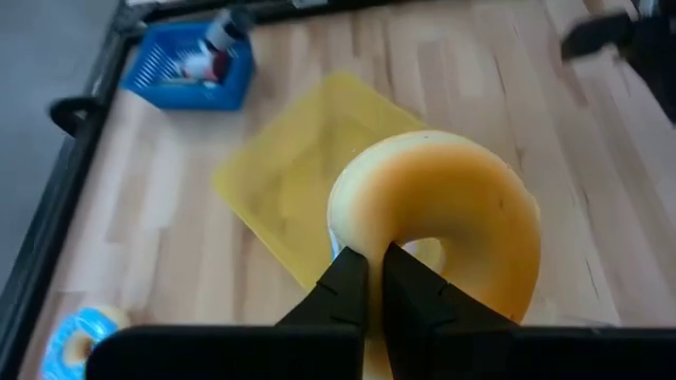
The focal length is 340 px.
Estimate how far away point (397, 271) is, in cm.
8.1
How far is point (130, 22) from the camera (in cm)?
54.6
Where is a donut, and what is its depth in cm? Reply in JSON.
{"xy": [90, 325], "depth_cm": 32.8}
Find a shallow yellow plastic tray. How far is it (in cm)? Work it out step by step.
Position in the image: (273, 183)
Opposite edges: (259, 237), (364, 85)
Size in the image = √((364 - 259)² + (237 - 85)²) = 185 px
Physical size ≈ 20.1 cm
Depth = focal length · physical size / size in the image = 340 · 20.1 / 185 = 36.9 cm
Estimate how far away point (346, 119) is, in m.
0.419
